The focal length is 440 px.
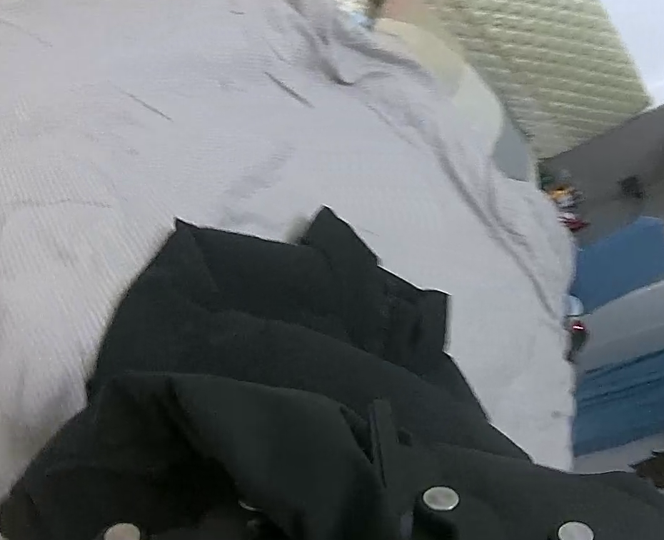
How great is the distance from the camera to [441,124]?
2.478ft

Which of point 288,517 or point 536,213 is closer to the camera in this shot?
point 288,517

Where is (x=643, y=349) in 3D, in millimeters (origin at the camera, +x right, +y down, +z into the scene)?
(1449, 346, 1648)

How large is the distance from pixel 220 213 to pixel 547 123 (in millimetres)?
1219

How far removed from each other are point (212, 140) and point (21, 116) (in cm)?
20.2

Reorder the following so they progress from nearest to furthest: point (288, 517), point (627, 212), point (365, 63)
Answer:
point (288, 517) < point (365, 63) < point (627, 212)

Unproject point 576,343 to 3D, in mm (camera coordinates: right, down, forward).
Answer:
(737, 214, 1168)

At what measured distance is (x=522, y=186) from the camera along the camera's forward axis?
98.5cm

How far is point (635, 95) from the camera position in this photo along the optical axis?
1078 millimetres

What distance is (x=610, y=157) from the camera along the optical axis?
52.60 inches

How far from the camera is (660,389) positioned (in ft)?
5.298

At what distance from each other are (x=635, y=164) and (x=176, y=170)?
63.97 inches

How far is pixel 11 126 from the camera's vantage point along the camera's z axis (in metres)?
0.276

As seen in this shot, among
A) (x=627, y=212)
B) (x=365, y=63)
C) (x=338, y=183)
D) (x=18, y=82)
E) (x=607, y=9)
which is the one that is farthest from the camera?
(x=627, y=212)

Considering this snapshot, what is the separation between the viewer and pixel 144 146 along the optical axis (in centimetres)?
37.3

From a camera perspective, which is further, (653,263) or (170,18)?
(653,263)

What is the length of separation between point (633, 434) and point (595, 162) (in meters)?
1.337

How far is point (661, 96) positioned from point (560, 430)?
1.181 meters

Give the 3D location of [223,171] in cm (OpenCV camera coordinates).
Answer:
(-11.0, -10.1, 43.4)

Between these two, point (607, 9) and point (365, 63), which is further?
point (607, 9)

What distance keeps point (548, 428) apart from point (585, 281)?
2.274 feet

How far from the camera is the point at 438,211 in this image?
0.726 m

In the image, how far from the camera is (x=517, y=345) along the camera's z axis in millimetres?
764
